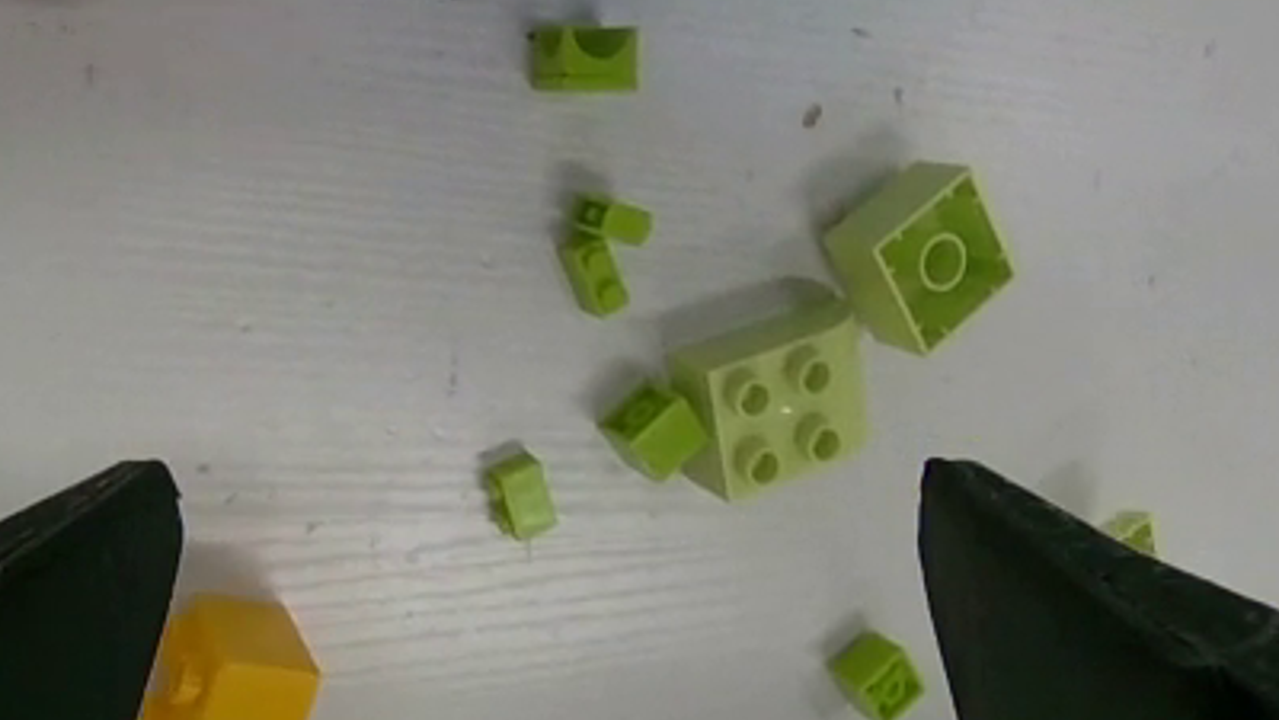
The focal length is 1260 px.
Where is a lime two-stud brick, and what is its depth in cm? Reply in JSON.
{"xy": [874, 670], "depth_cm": 31.4}
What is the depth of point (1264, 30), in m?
0.34
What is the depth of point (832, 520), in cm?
31.2
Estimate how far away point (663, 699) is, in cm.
30.2
